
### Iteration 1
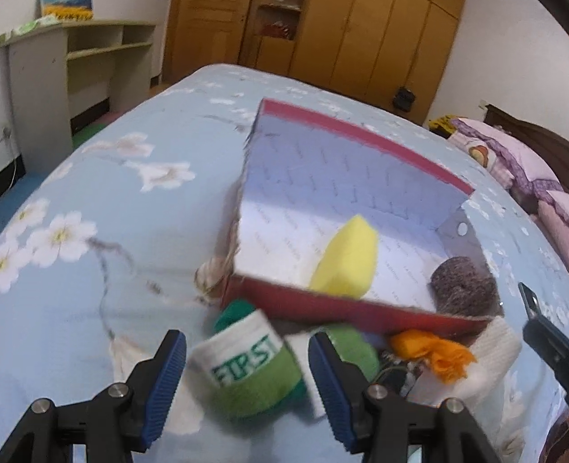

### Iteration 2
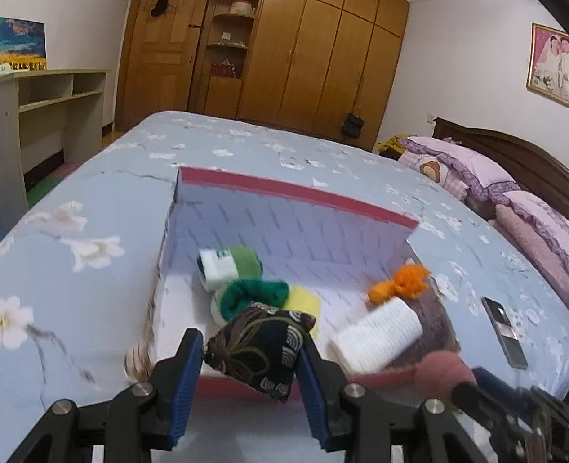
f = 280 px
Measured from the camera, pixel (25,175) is 114 centimetres away.
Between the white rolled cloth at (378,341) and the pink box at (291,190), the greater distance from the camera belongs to the pink box.
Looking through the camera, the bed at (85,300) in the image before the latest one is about 14 centimetres away.
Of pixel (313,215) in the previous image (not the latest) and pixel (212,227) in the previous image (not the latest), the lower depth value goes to pixel (212,227) in the previous image (not the latest).
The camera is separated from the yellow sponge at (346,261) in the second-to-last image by 17 centimetres.
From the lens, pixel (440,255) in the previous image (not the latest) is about 31 centimetres away.
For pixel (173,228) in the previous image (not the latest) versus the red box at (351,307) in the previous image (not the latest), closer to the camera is the red box at (351,307) in the previous image (not the latest).
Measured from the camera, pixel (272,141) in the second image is 96 centimetres away.
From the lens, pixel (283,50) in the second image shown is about 237 centimetres away.
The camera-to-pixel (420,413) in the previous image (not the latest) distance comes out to 7 centimetres.
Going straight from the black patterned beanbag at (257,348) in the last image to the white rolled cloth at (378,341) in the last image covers 15 centimetres.
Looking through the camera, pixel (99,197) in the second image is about 33 centimetres away.
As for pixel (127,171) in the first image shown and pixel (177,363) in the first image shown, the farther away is pixel (127,171) in the first image shown.
